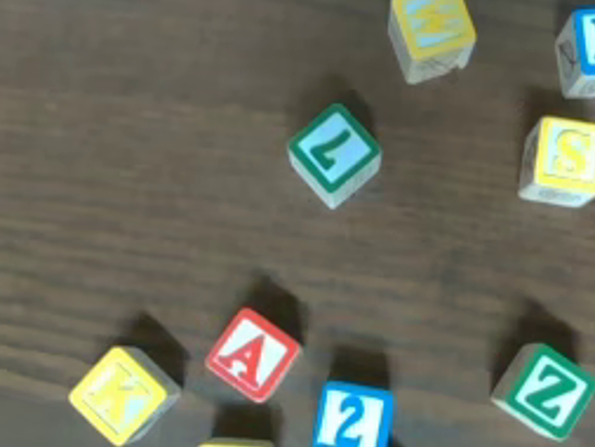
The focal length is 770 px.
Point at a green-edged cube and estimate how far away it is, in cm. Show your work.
Location: (546, 389)
Opposite edges: (510, 368), (580, 415)
Span in the image = √((580 − 510)² + (415 − 368)²) = 84 px
Actual span ≈ 3.4 cm
Depth = focal length × actual span / span in the image = 770 × 3.4 / 84 = 31.2 cm
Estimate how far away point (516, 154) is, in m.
0.356
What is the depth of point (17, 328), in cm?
34.6
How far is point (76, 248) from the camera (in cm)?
35.0
